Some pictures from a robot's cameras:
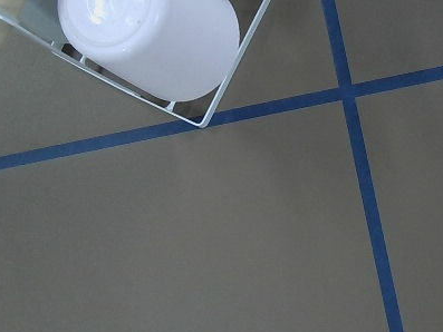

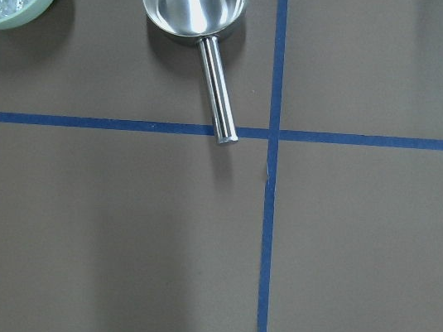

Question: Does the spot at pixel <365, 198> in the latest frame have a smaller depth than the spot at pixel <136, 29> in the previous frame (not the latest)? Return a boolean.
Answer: false

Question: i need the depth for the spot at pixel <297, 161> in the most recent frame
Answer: approx. 0.372 m

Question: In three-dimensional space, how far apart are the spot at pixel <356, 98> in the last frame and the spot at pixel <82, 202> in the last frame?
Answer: approx. 0.285 m

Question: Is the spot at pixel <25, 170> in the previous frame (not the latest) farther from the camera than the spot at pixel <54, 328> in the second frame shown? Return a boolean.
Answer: true

